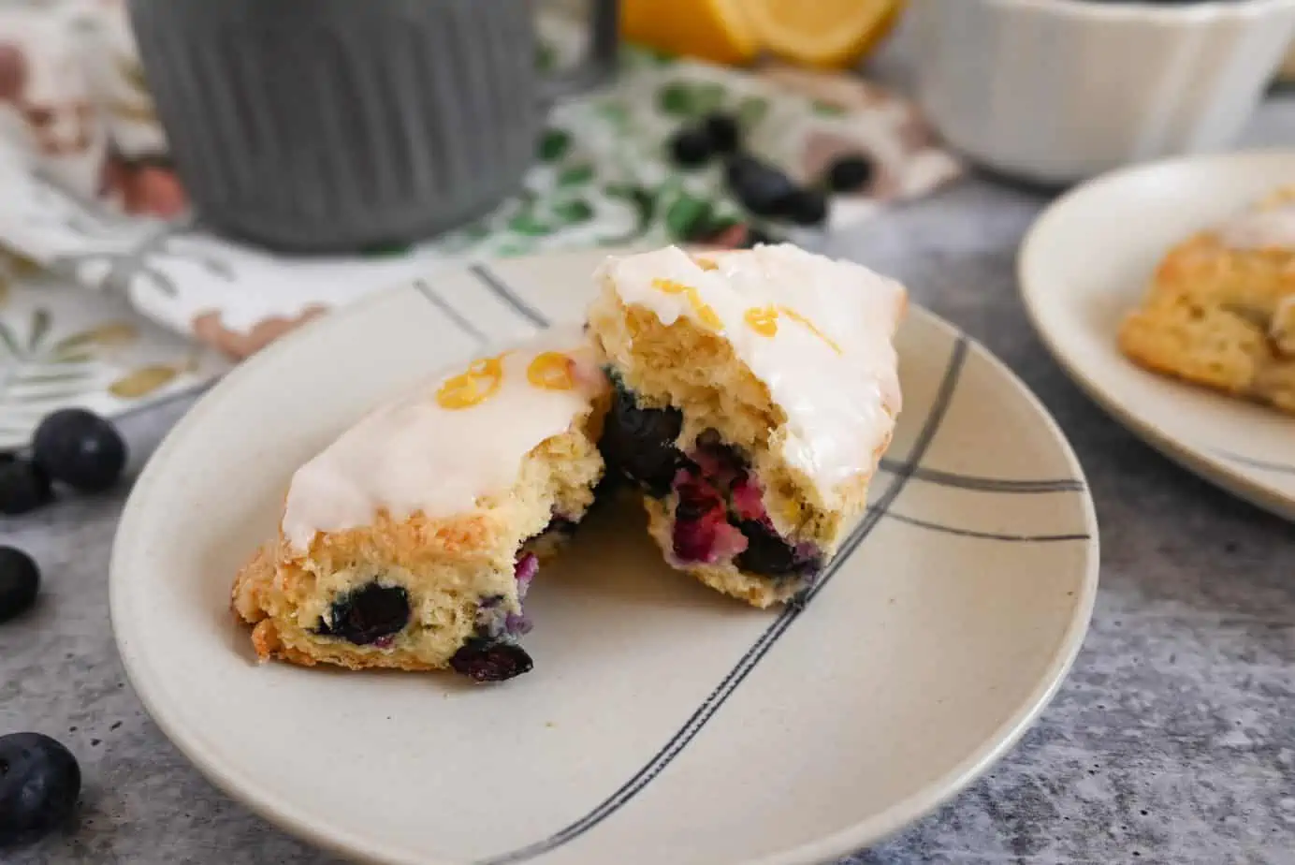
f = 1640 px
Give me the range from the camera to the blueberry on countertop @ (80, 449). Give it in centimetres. Around 29.7 cm.
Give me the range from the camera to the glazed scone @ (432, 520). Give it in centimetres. Around 24.6 cm.
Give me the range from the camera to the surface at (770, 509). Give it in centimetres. Around 26.2 cm.
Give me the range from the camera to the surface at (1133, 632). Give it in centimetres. Around 27.3 cm.
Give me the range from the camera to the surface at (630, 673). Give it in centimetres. Around 25.4 cm.
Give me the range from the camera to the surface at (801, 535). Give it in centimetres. Around 26.0 cm.
